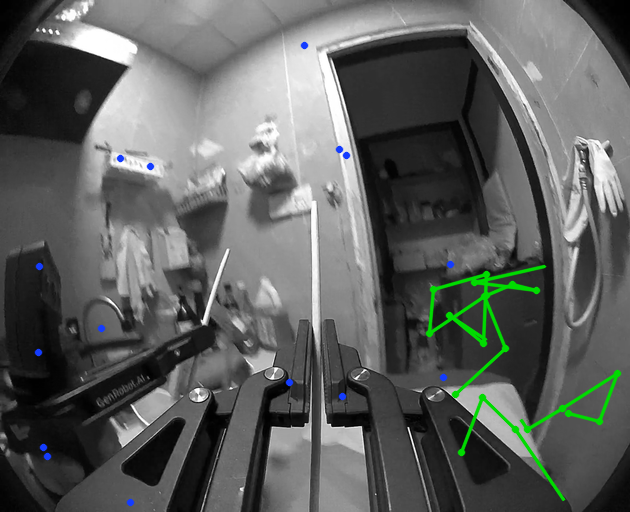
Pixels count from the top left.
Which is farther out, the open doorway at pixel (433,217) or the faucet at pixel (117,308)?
the open doorway

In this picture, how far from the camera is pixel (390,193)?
roughly 192 centimeters

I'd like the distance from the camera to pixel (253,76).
roughly 92 centimeters

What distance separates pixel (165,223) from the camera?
roughly 91 centimeters

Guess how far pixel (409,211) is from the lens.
roughly 187 centimeters

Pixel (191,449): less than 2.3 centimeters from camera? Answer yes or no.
no

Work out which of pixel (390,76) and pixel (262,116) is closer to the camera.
pixel (262,116)

